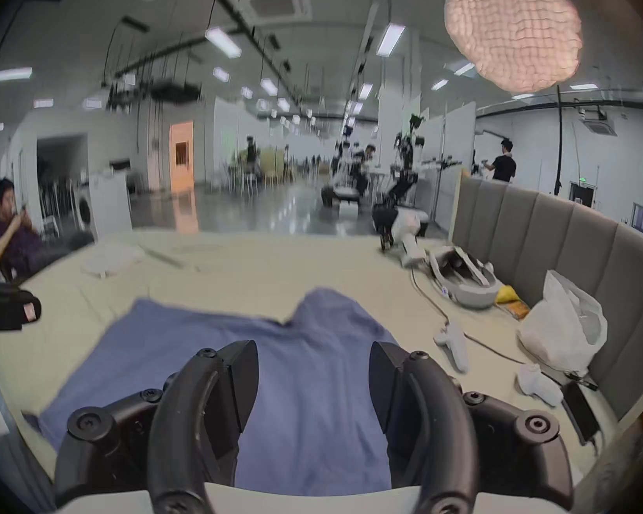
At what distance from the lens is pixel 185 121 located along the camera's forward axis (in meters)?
5.306

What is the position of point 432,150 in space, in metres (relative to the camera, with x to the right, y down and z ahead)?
(1.883, -1.768, 3.154)

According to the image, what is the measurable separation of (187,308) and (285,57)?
777.2 centimetres

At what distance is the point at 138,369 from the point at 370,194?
14.640 ft

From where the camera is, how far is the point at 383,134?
16.517ft

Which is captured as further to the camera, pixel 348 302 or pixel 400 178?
pixel 400 178

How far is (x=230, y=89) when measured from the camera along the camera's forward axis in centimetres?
527.1

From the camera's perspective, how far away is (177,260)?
708 mm

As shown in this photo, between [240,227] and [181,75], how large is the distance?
6189 mm

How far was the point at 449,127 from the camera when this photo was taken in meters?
2.473

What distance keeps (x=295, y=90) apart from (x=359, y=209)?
502.7 centimetres

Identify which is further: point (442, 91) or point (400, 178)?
point (442, 91)

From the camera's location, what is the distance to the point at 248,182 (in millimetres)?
5424

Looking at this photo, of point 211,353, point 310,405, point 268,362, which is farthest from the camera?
point 268,362

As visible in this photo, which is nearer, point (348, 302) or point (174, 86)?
point (348, 302)

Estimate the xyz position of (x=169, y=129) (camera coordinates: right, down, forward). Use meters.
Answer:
(-4.926, -4.075, 5.256)

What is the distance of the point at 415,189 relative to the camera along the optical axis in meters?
3.934

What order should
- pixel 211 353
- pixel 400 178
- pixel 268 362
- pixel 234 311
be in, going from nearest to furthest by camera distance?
pixel 211 353 → pixel 268 362 → pixel 234 311 → pixel 400 178

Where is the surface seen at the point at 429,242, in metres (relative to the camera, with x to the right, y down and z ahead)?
(0.533, -0.065, 1.008)

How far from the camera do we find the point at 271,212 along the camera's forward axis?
11.472 feet

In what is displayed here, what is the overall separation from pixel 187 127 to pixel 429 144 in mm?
6881

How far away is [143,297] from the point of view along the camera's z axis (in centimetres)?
48.2

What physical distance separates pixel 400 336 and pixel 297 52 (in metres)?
7.653
